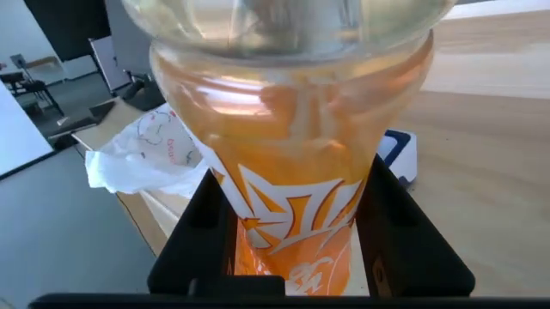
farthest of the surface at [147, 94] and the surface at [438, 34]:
The surface at [147, 94].
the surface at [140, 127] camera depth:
0.491 m.
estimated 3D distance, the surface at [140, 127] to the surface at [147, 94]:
0.512 m.
